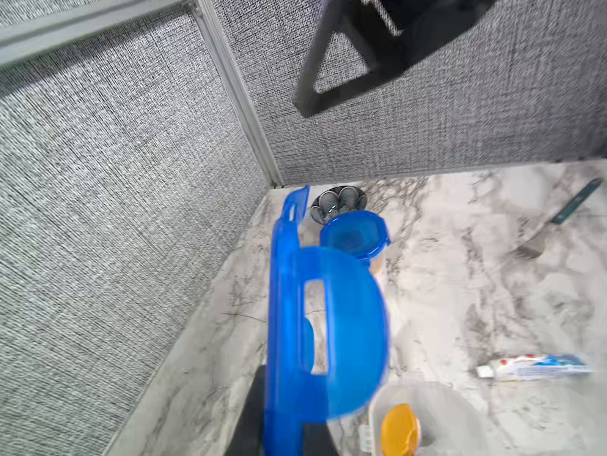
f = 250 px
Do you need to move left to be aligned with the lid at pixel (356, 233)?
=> nope
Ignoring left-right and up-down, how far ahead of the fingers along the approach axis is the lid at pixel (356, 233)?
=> 22.2 cm
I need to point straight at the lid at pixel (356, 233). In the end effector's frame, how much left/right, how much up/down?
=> right by 10.2 cm, then down by 5.8 cm
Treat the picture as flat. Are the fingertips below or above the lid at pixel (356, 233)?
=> below
